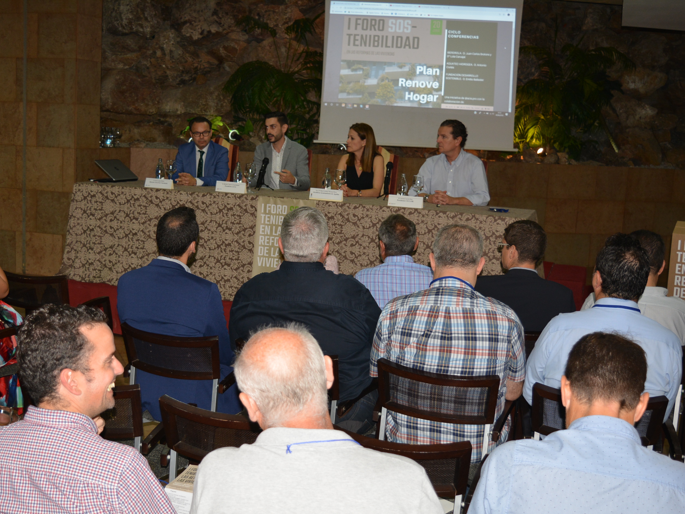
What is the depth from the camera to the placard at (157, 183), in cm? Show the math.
Opposite edges: (144, 182), (173, 184)
Physical size across the line of sight: about 21.9 cm
Apparent size = sqrt((173 - 144)^2 + (184 - 182)^2) = 29 px
Focal length: about 910 px
Depth = focal length * physical size / apparent size = 910 * 21.9 / 29 = 687.2 cm
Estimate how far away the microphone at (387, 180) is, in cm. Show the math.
Opposite edges: (391, 161), (385, 195)
Physical size across the line of sight: about 25.5 cm
Apparent size = sqrt((391 - 385)^2 + (195 - 161)^2) = 35 px
Depth = focal length * physical size / apparent size = 910 * 25.5 / 35 = 663.0 cm
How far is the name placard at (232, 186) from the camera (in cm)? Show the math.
Opposite edges: (215, 186), (246, 188)
Physical size across the line of sight: about 22.5 cm
Apparent size = sqrt((246 - 215)^2 + (188 - 186)^2) = 31 px
Depth = focal length * physical size / apparent size = 910 * 22.5 / 31 = 660.5 cm
